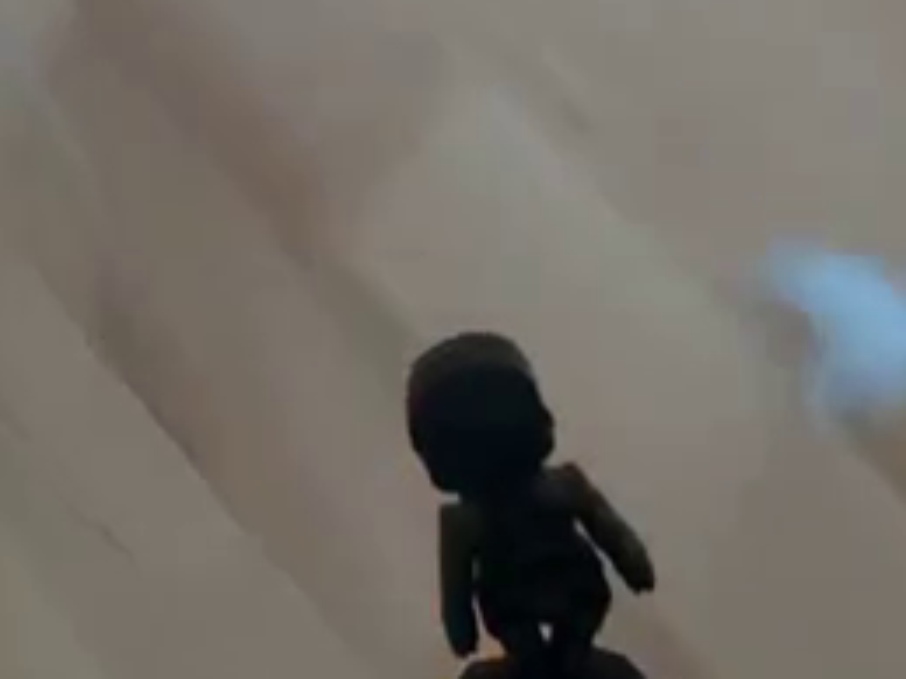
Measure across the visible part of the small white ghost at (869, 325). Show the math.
True size ≈ 2.3 cm
Edge pixels: (850, 417), (882, 263)
Size in the image = √((882 − 850)² + (417 − 263)²) = 157 px
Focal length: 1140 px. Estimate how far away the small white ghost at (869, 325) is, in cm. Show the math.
Depth = focal length × true size ÷ size in the image = 1140 × 2.3 ÷ 157 = 16.7 cm
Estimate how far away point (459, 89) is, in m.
0.20
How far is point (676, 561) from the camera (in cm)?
18.2
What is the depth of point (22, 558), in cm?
23.9
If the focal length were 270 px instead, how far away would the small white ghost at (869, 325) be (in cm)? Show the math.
Depth = focal length × true size ÷ size in the image = 270 × 2.3 ÷ 157 = 4.0 cm
